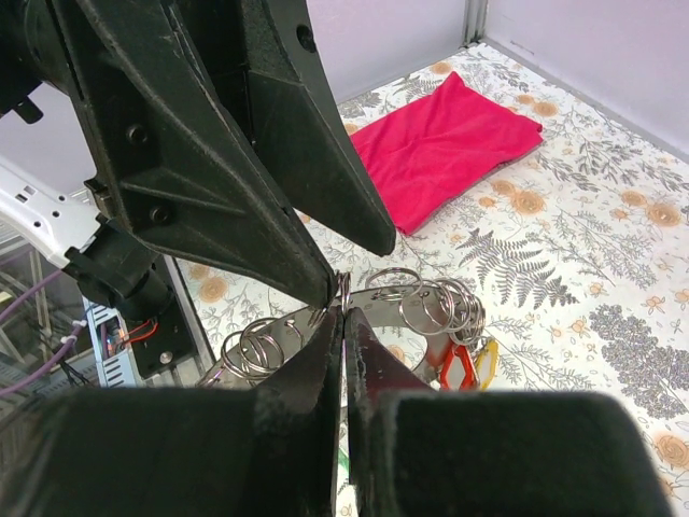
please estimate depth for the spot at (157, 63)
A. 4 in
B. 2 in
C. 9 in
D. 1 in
A
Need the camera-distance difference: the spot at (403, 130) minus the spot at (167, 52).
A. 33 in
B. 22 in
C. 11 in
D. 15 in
B
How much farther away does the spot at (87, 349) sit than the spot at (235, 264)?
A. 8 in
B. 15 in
B
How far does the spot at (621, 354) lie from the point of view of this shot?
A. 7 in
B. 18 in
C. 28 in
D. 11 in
B
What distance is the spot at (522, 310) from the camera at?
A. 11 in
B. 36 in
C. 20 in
C
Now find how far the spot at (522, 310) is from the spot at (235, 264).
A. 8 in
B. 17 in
B
